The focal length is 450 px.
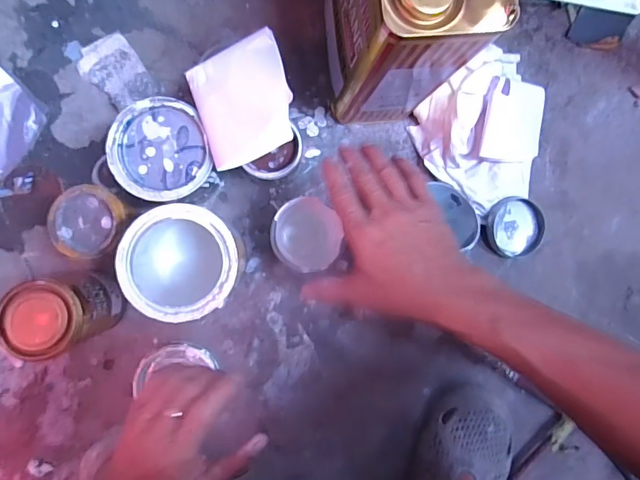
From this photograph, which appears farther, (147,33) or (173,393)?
(147,33)

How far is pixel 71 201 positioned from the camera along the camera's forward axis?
1.524ft

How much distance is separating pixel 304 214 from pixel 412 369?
237 mm

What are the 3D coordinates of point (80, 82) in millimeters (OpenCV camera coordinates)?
(-290, -191, 531)

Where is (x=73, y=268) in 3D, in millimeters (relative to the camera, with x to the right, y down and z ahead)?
(-294, 33, 539)

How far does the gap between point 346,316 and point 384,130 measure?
244 mm

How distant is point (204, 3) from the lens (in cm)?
54.7

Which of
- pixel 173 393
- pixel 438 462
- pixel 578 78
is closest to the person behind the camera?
pixel 173 393

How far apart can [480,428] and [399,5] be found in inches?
18.52

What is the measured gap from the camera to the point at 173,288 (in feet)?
1.779

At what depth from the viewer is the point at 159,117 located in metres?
0.435

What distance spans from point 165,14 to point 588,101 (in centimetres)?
58.1

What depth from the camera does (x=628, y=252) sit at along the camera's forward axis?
61.1 centimetres

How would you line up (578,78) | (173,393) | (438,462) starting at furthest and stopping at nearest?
(578,78), (438,462), (173,393)

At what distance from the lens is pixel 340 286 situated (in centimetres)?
39.3

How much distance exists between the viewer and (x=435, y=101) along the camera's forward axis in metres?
0.546

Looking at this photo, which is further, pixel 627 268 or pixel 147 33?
pixel 627 268

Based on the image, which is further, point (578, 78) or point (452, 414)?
point (578, 78)

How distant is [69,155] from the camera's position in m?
0.534

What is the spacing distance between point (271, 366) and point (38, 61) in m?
0.464

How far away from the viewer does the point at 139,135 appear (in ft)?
1.426

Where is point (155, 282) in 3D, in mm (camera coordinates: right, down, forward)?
(-193, 49, 531)

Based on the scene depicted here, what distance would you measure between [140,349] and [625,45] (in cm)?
77.6
